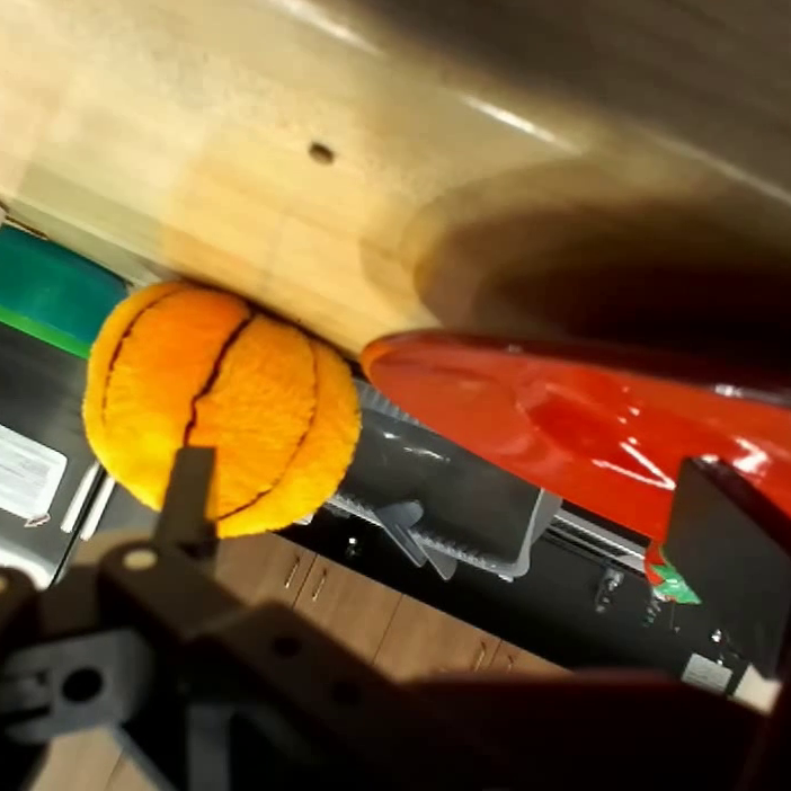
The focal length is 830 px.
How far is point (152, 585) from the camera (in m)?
0.107
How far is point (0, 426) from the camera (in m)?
3.081
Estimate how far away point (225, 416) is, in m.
0.350
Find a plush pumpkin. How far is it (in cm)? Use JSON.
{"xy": [210, 378], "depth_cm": 35.4}
